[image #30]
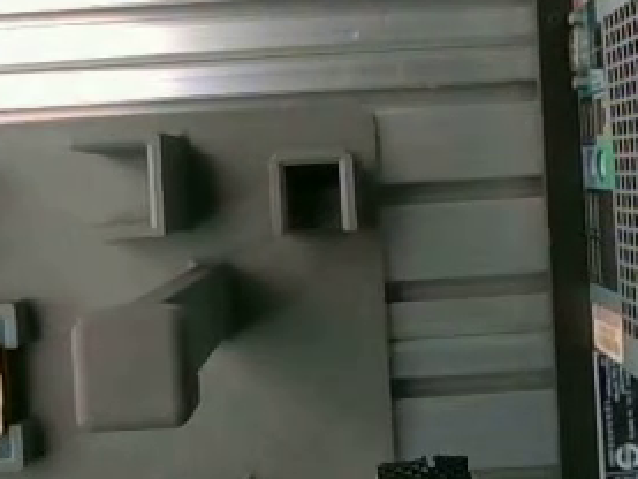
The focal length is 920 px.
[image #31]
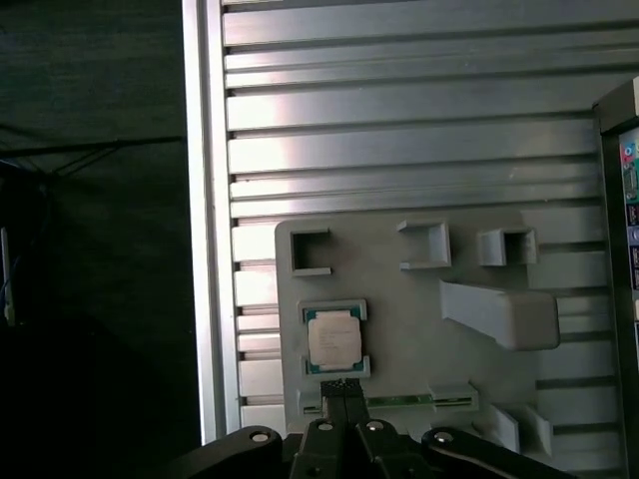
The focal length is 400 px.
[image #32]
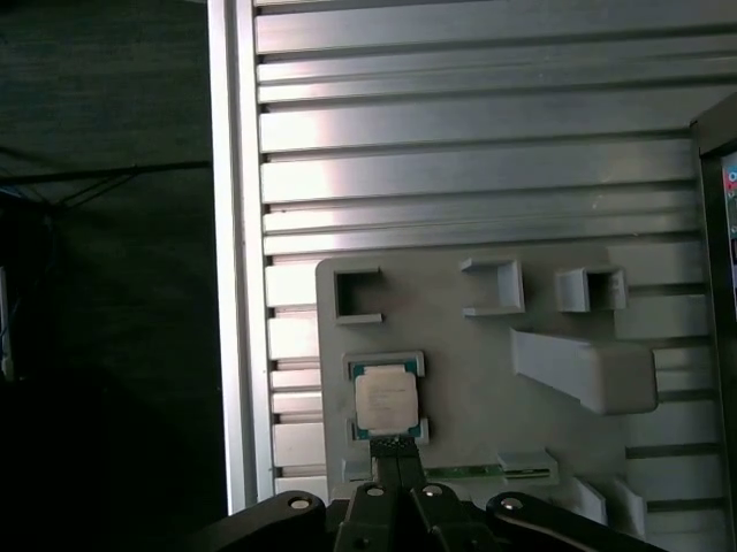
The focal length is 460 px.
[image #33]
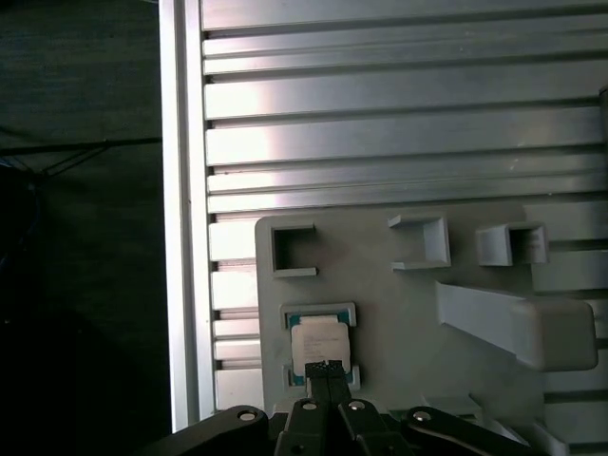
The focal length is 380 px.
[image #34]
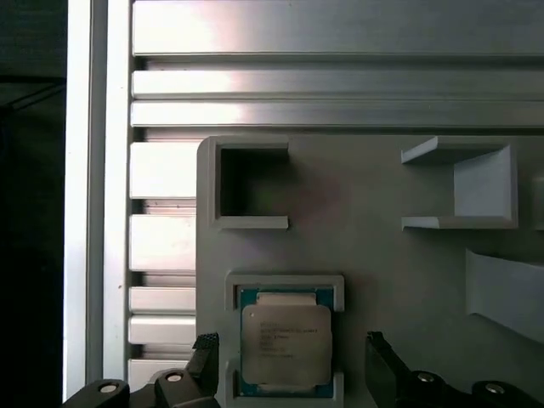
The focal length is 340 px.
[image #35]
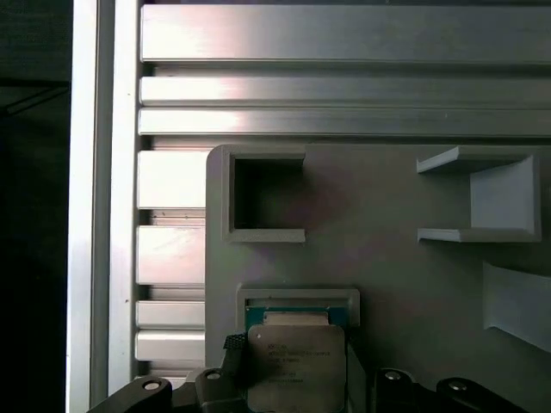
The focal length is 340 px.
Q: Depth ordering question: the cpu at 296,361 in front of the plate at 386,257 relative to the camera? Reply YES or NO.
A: YES
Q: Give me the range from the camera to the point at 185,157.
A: 7.2 inches.
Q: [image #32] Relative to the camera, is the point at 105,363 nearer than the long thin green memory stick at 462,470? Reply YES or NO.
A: NO
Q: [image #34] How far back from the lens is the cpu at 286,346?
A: Roughly 6.3 inches from the viewpoint.
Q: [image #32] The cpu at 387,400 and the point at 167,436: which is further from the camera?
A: That's the point at 167,436.
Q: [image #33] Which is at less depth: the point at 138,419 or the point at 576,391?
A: That's the point at 576,391.
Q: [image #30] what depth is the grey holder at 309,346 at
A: 14.8 inches, roughly.
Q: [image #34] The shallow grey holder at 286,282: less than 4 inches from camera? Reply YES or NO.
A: NO
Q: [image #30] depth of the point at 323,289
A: Around 14.8 inches.
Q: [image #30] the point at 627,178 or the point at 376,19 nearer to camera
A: I'd say the point at 627,178.
